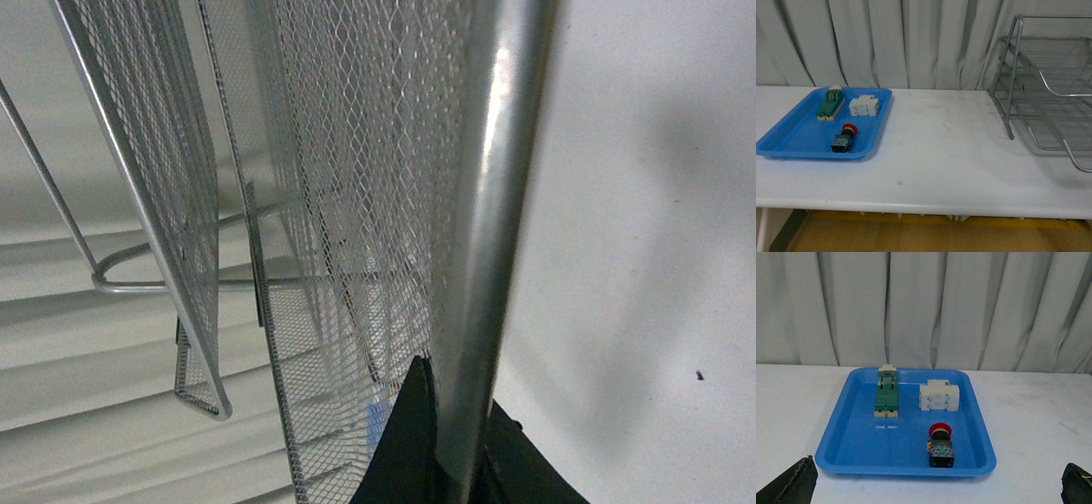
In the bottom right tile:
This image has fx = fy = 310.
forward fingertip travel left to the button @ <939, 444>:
0.29 meters
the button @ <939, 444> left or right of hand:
right
